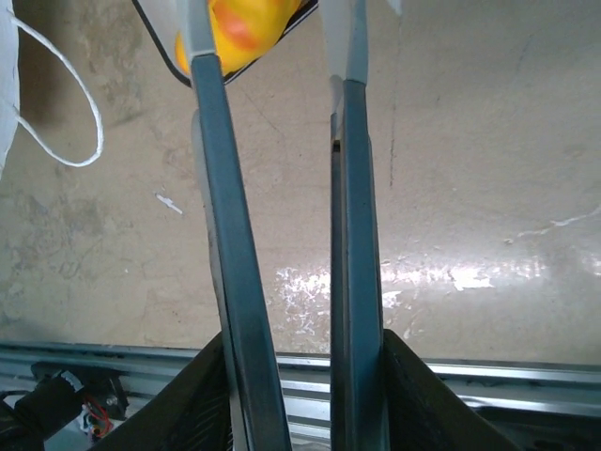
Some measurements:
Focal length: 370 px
From where this photo was taken, how far away is pixel (538, 242)? -> 212 millimetres
In this picture, how far from the camera is pixel (545, 160)? -> 200 millimetres
I'm checking: pixel (133, 69) further than 100 millimetres from the camera? -> Yes
Estimate depth: pixel (575, 307). -> 213 millimetres
Do you think pixel (92, 408) or pixel (420, 103) is closer to the camera? -> Pixel (420, 103)
Depth of pixel (594, 273) from the viewer? -> 204 millimetres
how far pixel (575, 307) from pixel (594, 273) -> 23 millimetres
